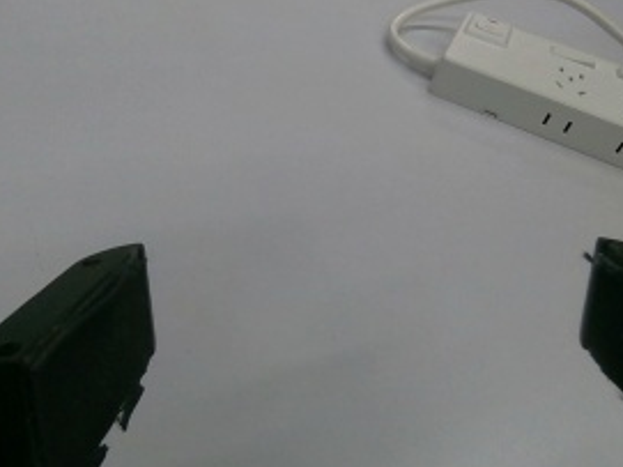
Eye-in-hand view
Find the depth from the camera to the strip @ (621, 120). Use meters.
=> 0.275 m.
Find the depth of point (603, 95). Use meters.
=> 0.292 m.
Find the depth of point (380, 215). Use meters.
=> 0.220 m.
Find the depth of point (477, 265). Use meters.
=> 0.209 m.
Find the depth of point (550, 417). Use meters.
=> 0.166 m.
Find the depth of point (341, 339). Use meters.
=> 0.172 m.
